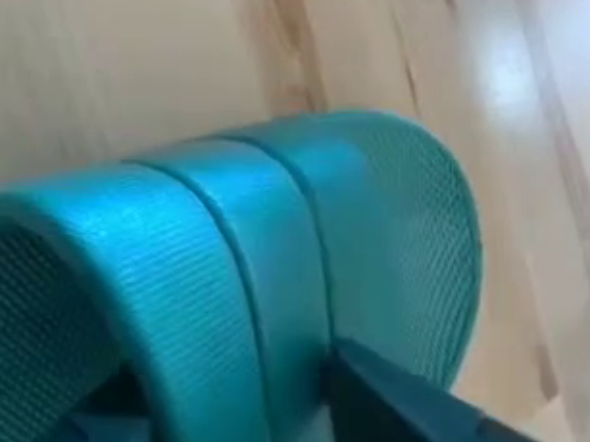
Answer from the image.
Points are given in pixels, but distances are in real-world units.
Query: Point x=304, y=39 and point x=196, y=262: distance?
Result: 4.4 inches.
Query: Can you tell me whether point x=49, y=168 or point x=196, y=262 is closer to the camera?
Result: Point x=196, y=262.
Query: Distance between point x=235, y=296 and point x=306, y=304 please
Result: 0.7 inches.
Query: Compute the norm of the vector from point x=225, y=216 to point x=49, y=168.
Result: 2.5 inches.
